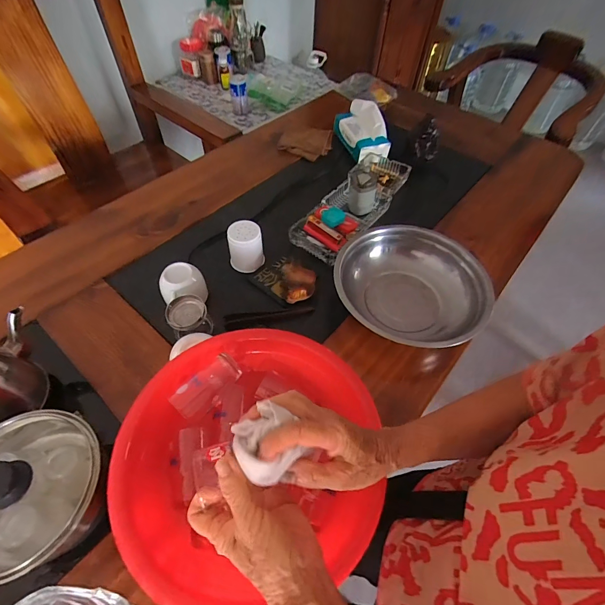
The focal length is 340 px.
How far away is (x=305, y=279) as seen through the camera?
2.050ft

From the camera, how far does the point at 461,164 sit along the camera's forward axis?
0.904m

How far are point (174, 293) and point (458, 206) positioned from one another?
0.651 m

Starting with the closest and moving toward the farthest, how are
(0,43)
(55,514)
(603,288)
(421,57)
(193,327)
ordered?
(55,514) < (193,327) < (0,43) < (603,288) < (421,57)

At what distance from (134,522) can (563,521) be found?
0.374 metres

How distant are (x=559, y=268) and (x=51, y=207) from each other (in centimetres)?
230.3

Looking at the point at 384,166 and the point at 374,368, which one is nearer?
the point at 374,368

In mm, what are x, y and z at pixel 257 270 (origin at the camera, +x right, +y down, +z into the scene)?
(-89, -63, 666)

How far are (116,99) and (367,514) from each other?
5.396 ft

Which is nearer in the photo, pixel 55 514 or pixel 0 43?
pixel 55 514

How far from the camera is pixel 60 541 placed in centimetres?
37.0

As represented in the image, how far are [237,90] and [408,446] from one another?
1320 mm

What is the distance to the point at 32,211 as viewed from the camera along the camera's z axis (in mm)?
863

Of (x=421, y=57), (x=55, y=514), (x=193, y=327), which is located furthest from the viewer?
(x=421, y=57)

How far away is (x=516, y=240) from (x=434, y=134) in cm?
34.6

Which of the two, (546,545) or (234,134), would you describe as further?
(234,134)

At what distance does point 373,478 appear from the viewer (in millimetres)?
305

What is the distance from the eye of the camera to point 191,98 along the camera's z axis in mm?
1415

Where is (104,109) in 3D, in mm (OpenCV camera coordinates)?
(-830, -809, 1414)

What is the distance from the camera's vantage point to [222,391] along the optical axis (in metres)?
0.465

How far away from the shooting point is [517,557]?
236mm

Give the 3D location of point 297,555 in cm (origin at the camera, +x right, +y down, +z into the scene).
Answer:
(-0.4, 19.5, 26.1)

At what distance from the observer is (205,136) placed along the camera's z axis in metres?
1.103
